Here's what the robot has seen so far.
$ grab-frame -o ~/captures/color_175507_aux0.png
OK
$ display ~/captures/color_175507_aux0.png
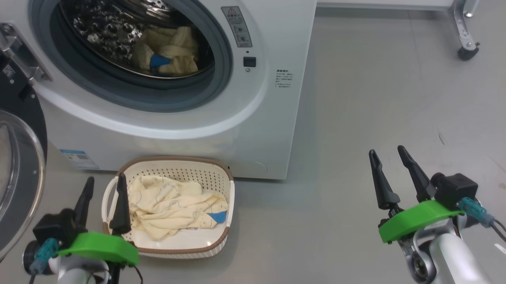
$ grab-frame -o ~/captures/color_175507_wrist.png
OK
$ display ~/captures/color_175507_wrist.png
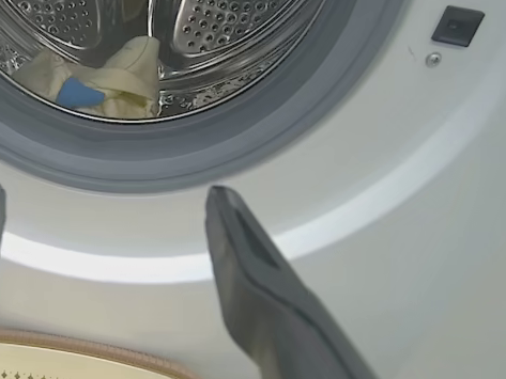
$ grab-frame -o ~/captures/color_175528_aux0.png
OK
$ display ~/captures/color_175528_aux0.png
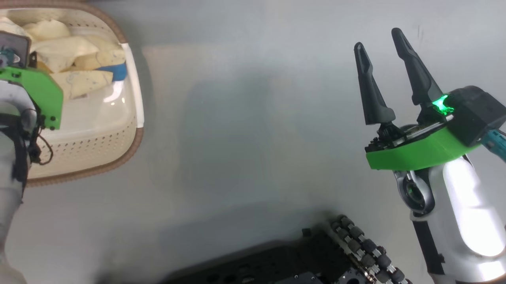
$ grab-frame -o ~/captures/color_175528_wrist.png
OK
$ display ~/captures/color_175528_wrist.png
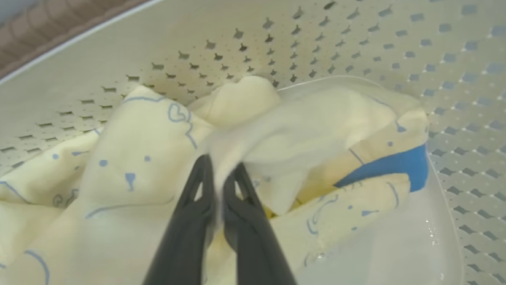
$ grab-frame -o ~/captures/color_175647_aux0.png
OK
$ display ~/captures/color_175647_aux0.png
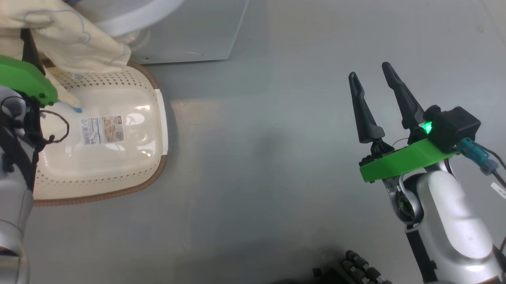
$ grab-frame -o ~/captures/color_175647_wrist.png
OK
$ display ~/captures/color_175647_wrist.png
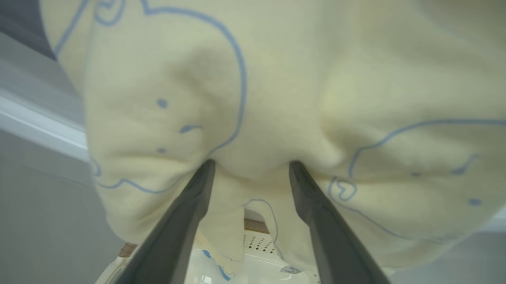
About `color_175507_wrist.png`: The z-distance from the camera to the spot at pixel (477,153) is 0.376 meters.
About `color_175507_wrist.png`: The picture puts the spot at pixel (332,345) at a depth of 0.086 meters.
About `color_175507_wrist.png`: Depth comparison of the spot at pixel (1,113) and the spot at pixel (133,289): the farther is the spot at pixel (133,289).
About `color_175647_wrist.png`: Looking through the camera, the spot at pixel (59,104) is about 0.108 meters away.
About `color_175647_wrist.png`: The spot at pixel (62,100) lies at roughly 0.107 meters from the camera.
